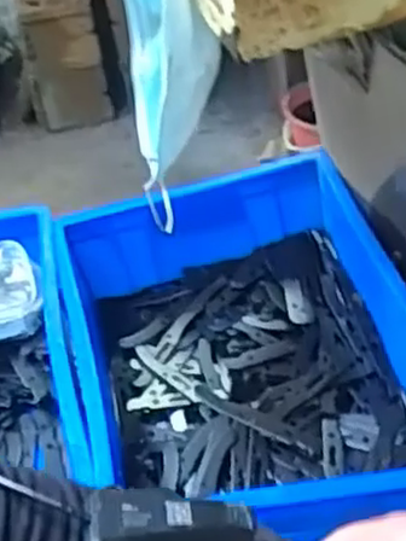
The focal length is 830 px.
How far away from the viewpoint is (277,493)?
573 millimetres

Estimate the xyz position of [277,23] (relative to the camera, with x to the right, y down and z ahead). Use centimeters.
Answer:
(4.5, -15.0, 50.8)

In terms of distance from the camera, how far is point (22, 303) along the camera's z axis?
2.754 feet

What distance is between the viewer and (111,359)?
856mm

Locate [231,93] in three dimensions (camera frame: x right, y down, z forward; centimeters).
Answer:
(7.3, -44.9, 212.3)

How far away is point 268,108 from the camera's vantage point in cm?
206.4

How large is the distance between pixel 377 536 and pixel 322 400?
315 mm

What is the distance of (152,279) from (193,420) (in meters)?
0.23

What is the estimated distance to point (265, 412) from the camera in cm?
72.9

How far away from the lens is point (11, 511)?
35.9cm

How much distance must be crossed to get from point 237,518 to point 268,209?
564mm

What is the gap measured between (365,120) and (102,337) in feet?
1.19

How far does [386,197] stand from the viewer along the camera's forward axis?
77.3cm

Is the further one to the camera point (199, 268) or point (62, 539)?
point (199, 268)

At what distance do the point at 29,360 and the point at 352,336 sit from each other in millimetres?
321

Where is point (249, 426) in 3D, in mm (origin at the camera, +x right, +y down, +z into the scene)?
(41, 137, 719)

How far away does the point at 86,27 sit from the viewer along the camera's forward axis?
2082mm

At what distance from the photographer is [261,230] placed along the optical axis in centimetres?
89.6

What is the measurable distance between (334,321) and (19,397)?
318mm
